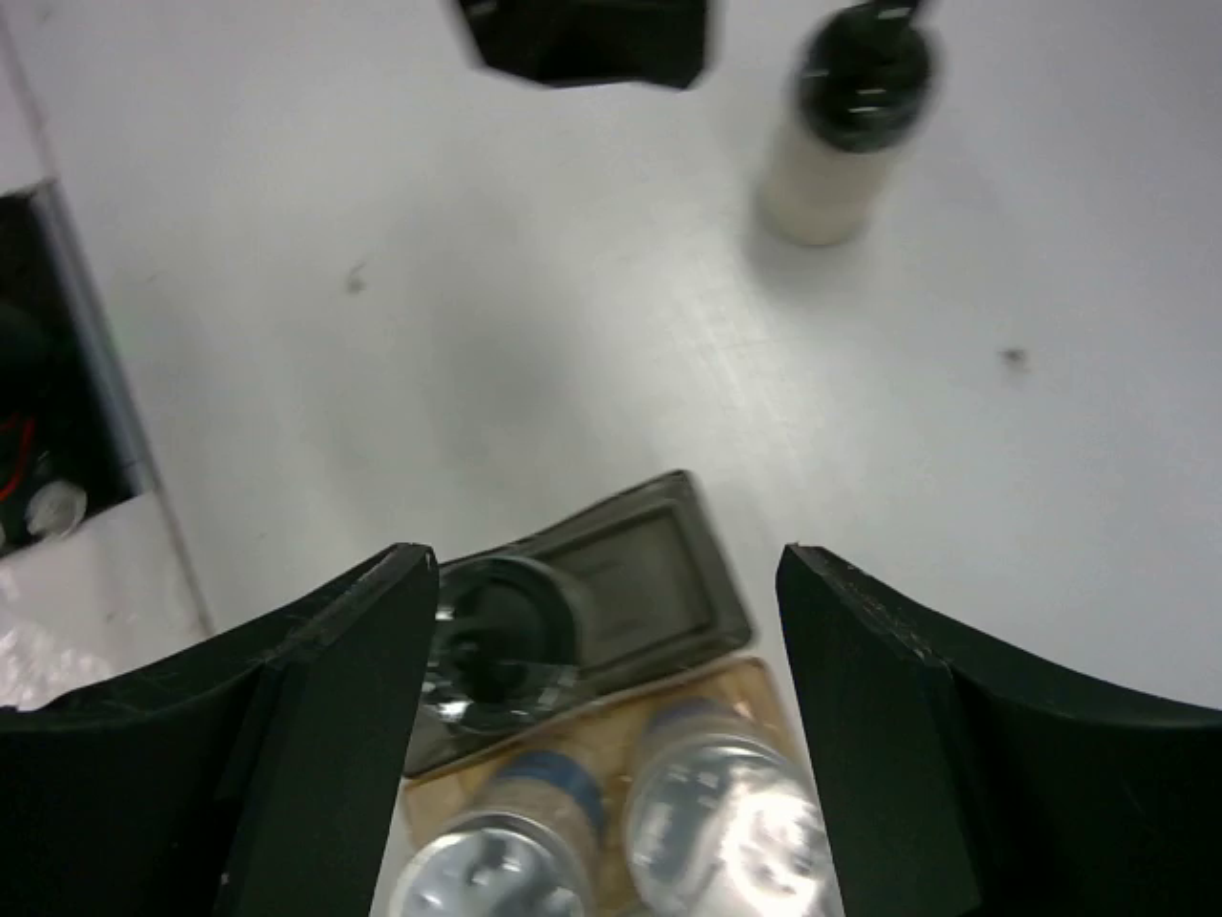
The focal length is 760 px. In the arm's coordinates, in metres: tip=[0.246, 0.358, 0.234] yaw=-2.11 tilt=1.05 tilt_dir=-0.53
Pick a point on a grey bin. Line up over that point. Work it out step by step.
Grey bin: at (657, 575)
Spot straight below the gripper: (626, 588)
Error right in the image ≈ 0.016 m
Error up in the image ≈ 0.006 m
Image right, in the arm's axes = (cos(yaw), sin(yaw)) = (cos(-2.11), sin(-2.11)) = (-0.513, -0.858)
Image up, in the arm's axes = (-sin(yaw), cos(yaw)) = (0.858, -0.513)
Move = error right × image right + error up × image up = 0.016 × (-0.513, -0.858) + 0.006 × (0.858, -0.513) = (-0.003, -0.017) m
Target = tip + move = (0.246, 0.358) + (-0.003, -0.017) = (0.243, 0.341) m
Length of the move = √((-0.003)² + (-0.017)²) = 0.017 m
Already lined up (within 0.02 m)? 0.017 < 0.02, so yes
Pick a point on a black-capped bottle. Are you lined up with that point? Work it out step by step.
Black-capped bottle: at (499, 640)
Spot straight below the gripper: (626, 588)
Error right in the image ≈ -0.042 m
Error up in the image ≈ -0.020 m
Image right, in the arm's axes = (cos(yaw), sin(yaw)) = (cos(-2.11), sin(-2.11)) = (-0.513, -0.858)
Image up, in the arm's axes = (-sin(yaw), cos(yaw)) = (0.858, -0.513)
Move = error right × image right + error up × image up = -0.042 × (-0.513, -0.858) + (-0.020) × (0.858, -0.513) = (0.004, 0.046) m
Target = tip + move = (0.246, 0.358) + (0.004, 0.046) = (0.250, 0.404) m
Length of the move = √(0.004² + 0.046²) = 0.046 m
Lined up (within 0.02 m)? 0.046 ≥ 0.02, so no
